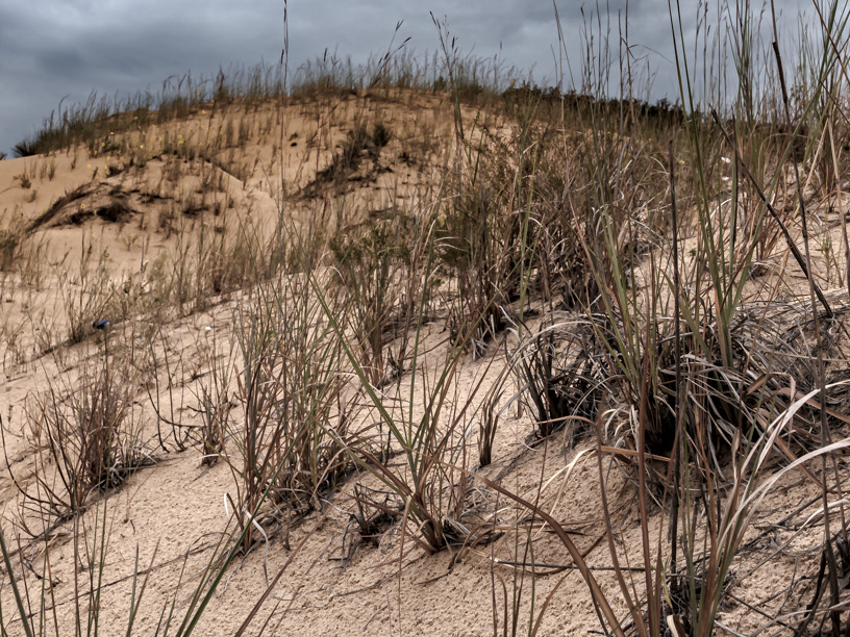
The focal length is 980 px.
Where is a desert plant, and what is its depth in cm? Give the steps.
Location: (84, 439)
Edges: (65, 520), (104, 357)
Size in pixels = √((104 − 65)² + (520 − 357)²) = 168 px
True size ≈ 50.0 cm
Depth = focal length × true size / size in pixels = 980 × 50.0 / 168 = 291.7 cm
